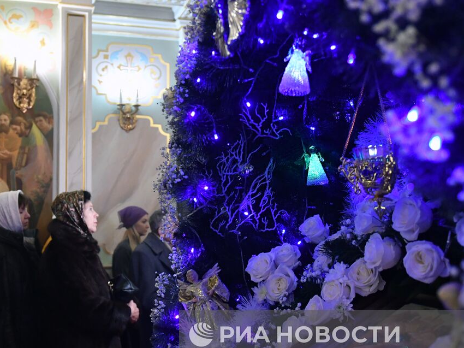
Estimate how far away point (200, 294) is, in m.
1.951
